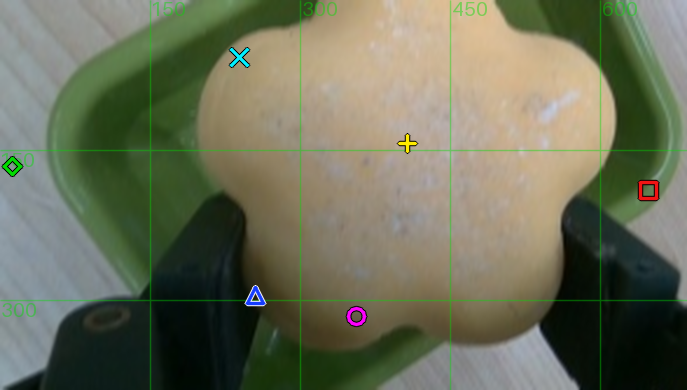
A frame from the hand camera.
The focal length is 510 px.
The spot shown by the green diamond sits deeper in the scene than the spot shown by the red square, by 2.2 centimeters.
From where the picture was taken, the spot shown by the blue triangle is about 7.5 centimeters away.
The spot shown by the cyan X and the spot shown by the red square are 9.4 centimeters apart.
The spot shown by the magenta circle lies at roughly 6.8 centimeters from the camera.
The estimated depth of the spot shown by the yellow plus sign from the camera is 6.5 centimeters.
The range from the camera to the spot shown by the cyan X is 6.8 centimeters.
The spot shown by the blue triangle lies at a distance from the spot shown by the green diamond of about 9.5 centimeters.
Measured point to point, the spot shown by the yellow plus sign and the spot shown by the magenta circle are 2.4 centimeters apart.
